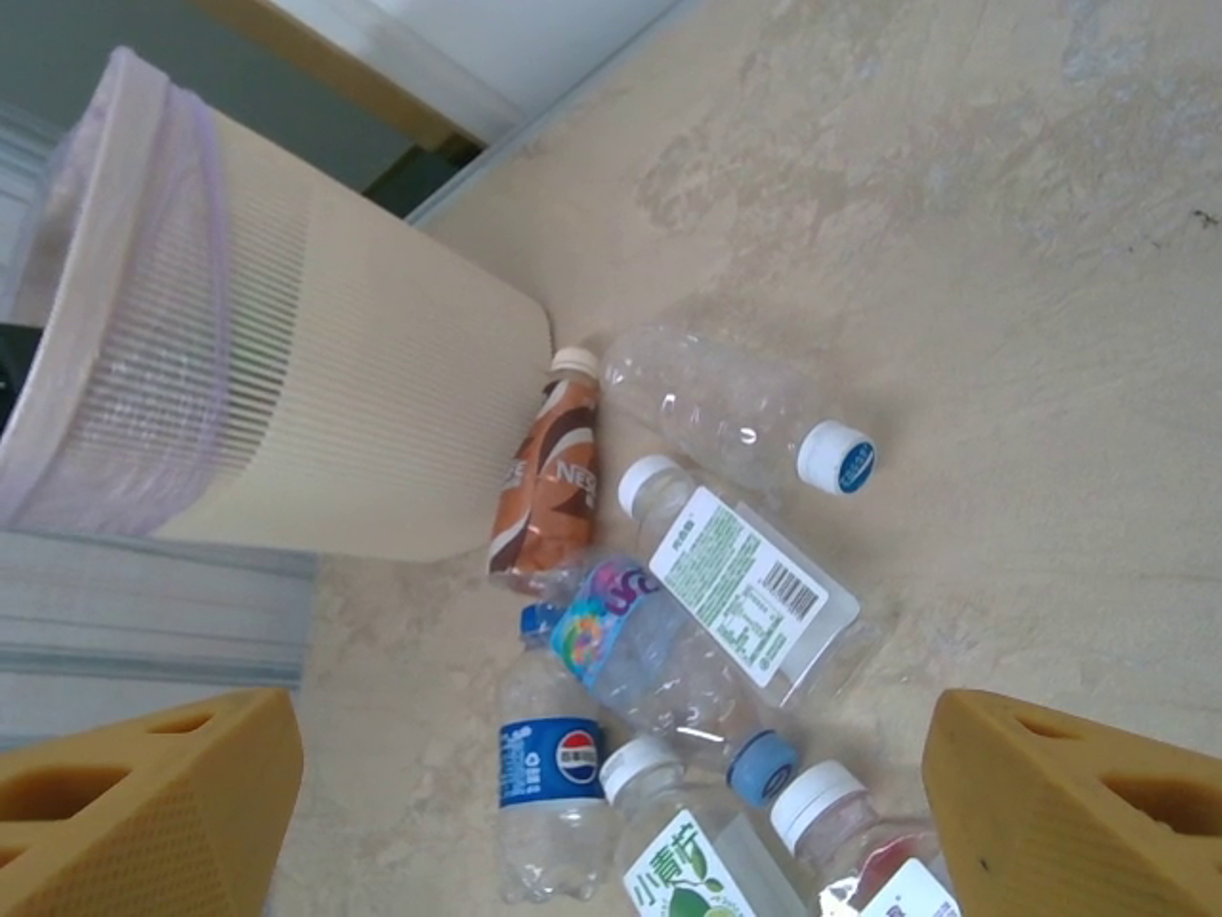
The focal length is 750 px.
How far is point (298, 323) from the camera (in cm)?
39.7
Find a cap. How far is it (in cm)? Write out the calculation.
Location: (833, 453)
Edge pixels: (802, 445), (870, 472)
Size in the image = √((870 − 802)² + (472 − 445)²) = 73 px
Real size ≈ 3.3 cm
Distance from the camera = focal length × real size ÷ size in the image = 750 × 3.3 ÷ 73 = 33.9 cm
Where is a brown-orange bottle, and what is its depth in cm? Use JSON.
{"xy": [548, 491], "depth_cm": 45.6}
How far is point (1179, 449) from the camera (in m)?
0.28
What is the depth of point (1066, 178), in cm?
33.3
